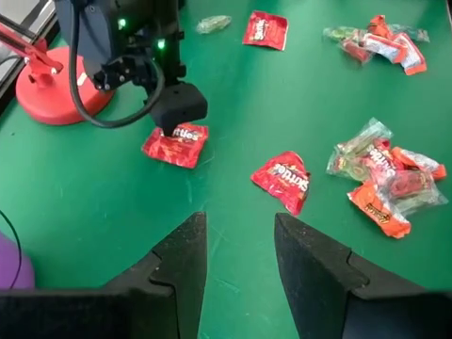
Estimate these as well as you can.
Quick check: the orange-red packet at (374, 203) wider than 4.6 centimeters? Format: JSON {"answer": false}
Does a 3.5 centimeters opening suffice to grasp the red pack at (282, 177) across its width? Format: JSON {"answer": false}
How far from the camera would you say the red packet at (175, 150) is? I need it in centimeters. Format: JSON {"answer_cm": 42.6}
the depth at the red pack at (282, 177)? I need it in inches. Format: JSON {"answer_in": 15.9}
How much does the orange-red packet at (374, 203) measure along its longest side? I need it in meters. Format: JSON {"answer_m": 0.076}
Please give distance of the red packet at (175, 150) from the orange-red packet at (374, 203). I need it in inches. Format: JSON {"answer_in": 10.6}
